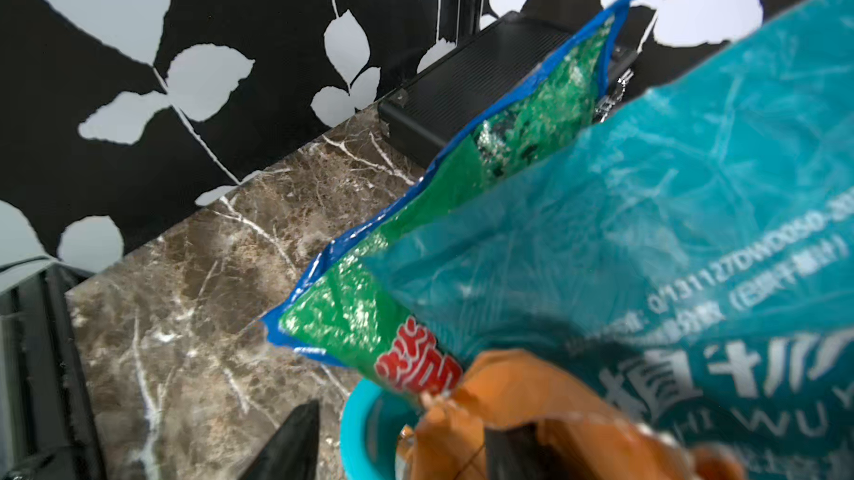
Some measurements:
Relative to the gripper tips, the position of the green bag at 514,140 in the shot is higher.
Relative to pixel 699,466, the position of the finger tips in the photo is higher.
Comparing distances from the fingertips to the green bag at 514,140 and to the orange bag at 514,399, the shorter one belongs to the orange bag.
